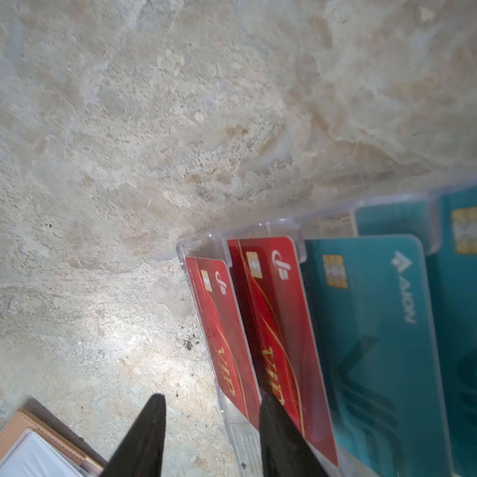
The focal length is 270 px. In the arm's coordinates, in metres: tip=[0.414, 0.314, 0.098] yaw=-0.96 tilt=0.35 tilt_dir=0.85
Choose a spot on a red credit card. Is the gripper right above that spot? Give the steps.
Red credit card: at (214, 295)
Going straight down, the gripper lands at: (214, 339)
Error right in the image ≈ 0.000 m
Error up in the image ≈ 0.027 m
Image right, in the arm's axes = (cos(yaw), sin(yaw)) = (cos(-0.96), sin(-0.96)) = (0.574, -0.819)
Image up, in the arm's axes = (-sin(yaw), cos(yaw)) = (0.819, 0.574)
Move = error right × image right + error up × image up = 0.000 × (0.574, -0.819) + 0.027 × (0.819, 0.574) = (0.022, 0.015) m
New position = tip + move = (0.414, 0.314) + (0.022, 0.015) = (0.436, 0.329) m
Length of the move = √(0.022² + 0.015²) = 0.027 m
Lined up (within 0.02 m)? 0.027 ≥ 0.02, so no
